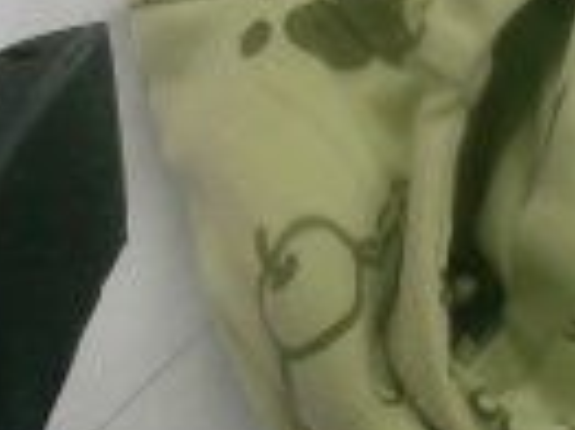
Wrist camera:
Prompt: Quick one: depth of the spot at x=564, y=68 in m? Digits only.
Response: 0.148

Prompt: Say which is nearer to the lens: the spot at x=572, y=357 or the spot at x=2, y=24.
Response: spot at x=572, y=357

Prompt: Of the spot at x=265, y=414 and the spot at x=103, y=322, which is a longer way from the camera?
Response: spot at x=103, y=322

Prompt: Estimate the camera's range to the spot at x=401, y=204. In m, please. Digits only.
Response: 0.152

Prompt: Please report the distance between the lens and the spot at x=221, y=256. In m, please. Digits only.
Response: 0.163

Prompt: How far is the spot at x=2, y=24 located from the spot at x=265, y=414 in m? Digits only.
Response: 0.129

